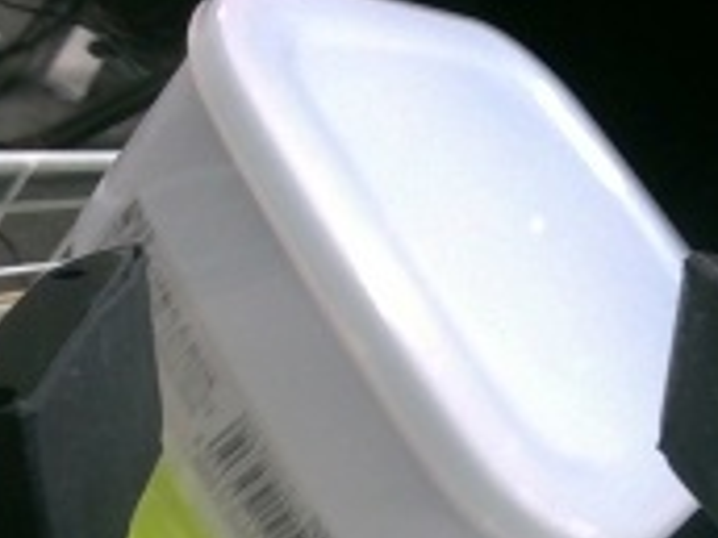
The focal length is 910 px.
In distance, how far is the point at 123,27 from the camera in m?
1.880

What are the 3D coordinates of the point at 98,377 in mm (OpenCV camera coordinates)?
(-27, 11, 93)

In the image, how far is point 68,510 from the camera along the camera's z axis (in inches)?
3.22

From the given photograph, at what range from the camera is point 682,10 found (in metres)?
1.192

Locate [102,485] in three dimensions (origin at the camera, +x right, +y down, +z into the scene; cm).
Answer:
(-2.7, 2.3, 9.3)

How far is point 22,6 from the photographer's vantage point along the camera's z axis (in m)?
1.859

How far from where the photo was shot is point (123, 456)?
0.100 metres

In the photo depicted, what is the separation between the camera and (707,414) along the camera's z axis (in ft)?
0.348

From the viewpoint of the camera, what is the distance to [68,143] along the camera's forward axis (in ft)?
5.311

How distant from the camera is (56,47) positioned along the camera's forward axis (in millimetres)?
1835

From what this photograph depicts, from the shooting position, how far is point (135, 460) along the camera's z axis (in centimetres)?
10.6

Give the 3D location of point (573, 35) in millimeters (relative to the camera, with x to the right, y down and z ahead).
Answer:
(294, -318, 1271)
